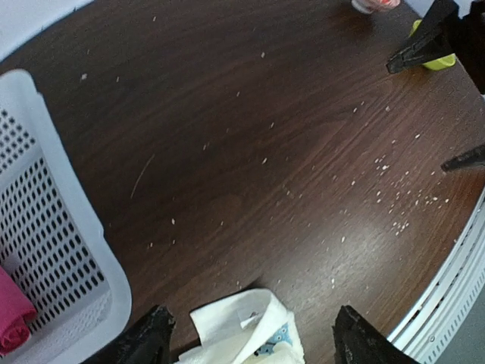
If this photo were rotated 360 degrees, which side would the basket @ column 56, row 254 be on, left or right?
left
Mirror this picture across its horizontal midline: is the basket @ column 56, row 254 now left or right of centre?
left
